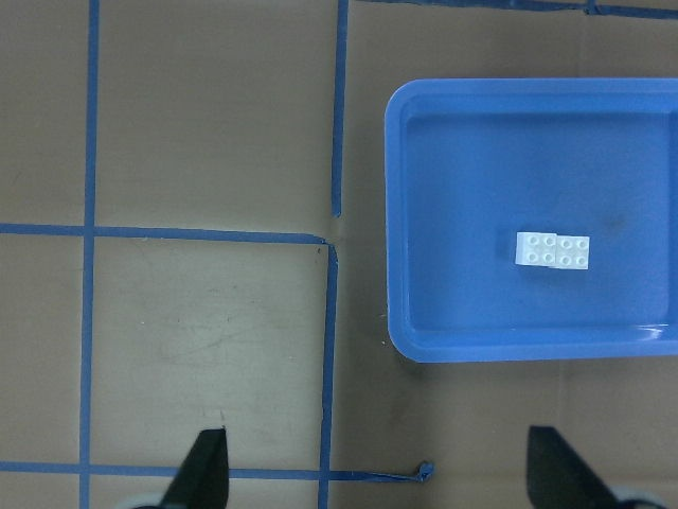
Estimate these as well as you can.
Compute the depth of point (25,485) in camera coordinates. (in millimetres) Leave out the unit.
491
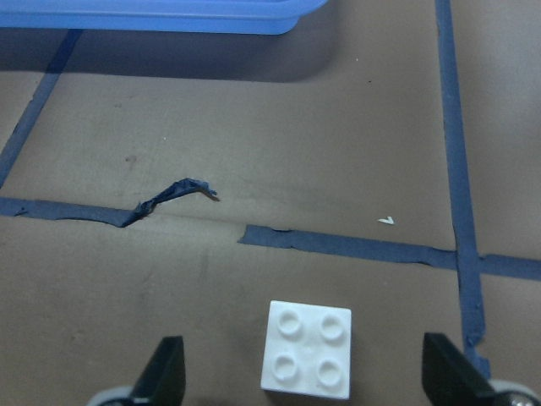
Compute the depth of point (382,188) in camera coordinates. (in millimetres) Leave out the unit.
198
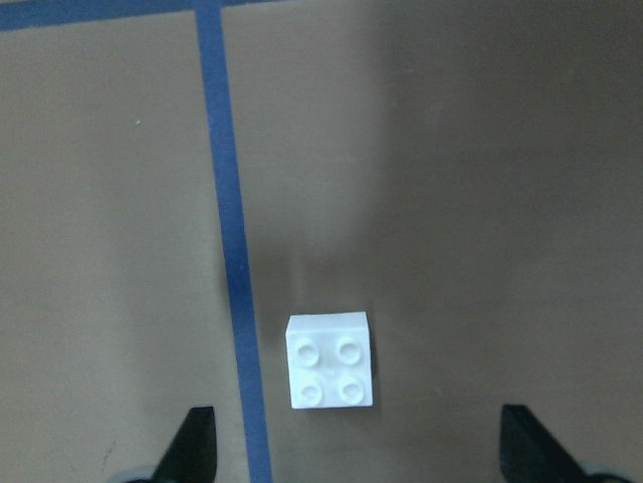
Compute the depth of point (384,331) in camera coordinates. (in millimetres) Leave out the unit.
195
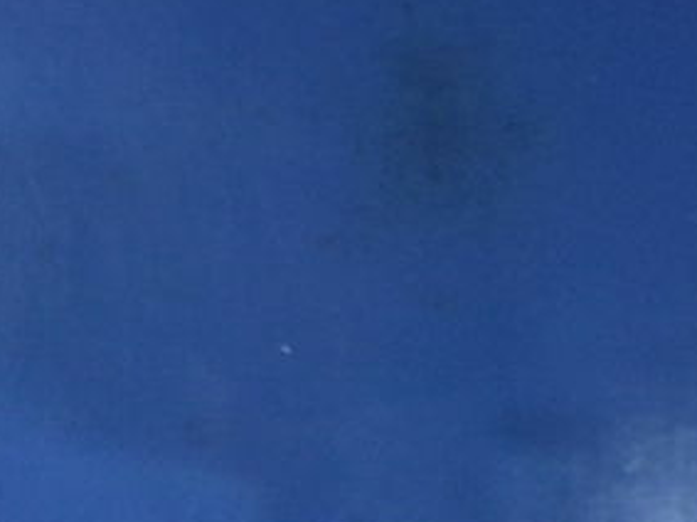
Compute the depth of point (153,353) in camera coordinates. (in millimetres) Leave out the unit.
184
